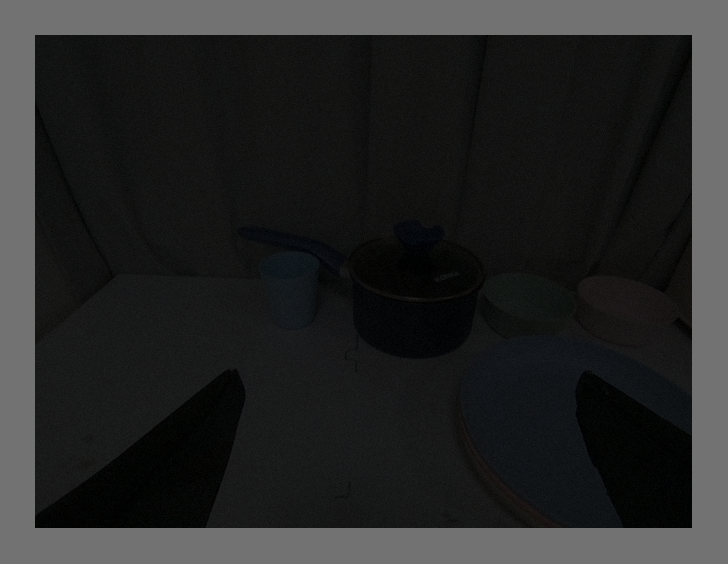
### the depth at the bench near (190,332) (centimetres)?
53.7 centimeters

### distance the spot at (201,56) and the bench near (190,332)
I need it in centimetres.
33.3 centimeters

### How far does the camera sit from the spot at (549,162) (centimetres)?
51.5 centimeters

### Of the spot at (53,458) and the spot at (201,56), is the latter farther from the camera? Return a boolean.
True

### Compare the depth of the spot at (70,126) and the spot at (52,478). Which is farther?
The spot at (70,126)

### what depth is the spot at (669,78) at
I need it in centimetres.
47.0 centimeters

